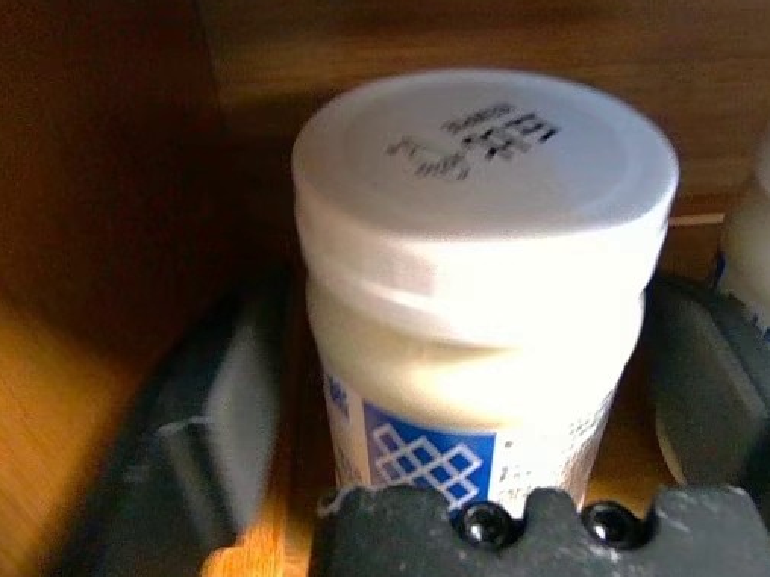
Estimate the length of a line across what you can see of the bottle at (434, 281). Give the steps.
True size ≈ 4.8 cm
Opposite edges: (305, 261), (642, 315)
Size in pixels = √((642 - 305)² + (315 - 261)²) = 341 px
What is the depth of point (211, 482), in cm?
7.3
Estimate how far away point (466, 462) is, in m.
0.08
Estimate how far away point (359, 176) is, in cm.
7.1
